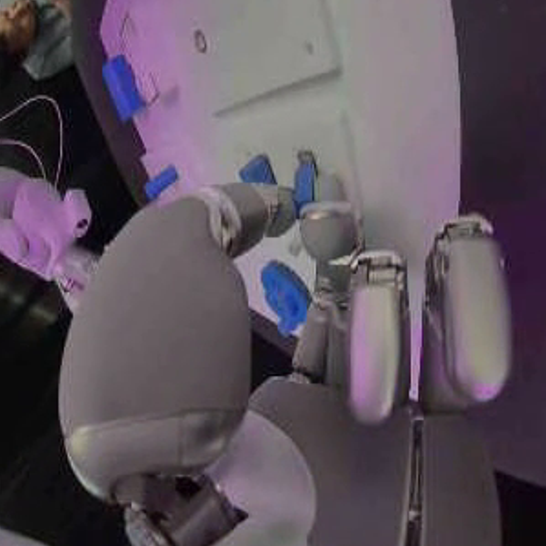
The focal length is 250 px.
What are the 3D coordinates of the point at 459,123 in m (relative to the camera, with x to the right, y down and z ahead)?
(0.074, -0.046, 0.073)

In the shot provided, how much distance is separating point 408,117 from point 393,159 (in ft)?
0.062

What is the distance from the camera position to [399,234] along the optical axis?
12.4 centimetres

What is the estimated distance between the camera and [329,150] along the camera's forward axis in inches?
4.61

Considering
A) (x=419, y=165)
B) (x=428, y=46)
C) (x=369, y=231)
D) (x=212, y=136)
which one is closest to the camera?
(x=428, y=46)

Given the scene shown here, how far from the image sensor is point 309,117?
4.57 inches

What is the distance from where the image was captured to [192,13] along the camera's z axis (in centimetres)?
11.7

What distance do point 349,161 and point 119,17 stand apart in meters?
0.275

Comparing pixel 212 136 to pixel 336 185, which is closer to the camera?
pixel 336 185

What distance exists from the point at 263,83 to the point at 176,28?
0.088 metres

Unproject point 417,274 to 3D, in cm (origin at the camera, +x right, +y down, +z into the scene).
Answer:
(8.4, 0.2, 13.0)

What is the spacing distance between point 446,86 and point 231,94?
122 millimetres

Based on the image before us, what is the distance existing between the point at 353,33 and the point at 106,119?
513mm

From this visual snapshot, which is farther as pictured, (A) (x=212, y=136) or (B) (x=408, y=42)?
(A) (x=212, y=136)

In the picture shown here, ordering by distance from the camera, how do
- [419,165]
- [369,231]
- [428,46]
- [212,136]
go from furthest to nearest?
1. [212,136]
2. [369,231]
3. [419,165]
4. [428,46]

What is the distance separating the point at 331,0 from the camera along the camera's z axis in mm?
76

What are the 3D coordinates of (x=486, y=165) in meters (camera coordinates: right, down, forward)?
(0.088, -0.033, 0.074)

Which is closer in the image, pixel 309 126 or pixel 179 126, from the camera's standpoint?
pixel 309 126

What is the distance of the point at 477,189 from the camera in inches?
3.22

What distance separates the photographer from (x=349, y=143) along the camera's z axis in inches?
4.37

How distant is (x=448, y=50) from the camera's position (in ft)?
0.200

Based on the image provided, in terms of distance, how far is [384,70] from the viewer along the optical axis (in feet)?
0.268
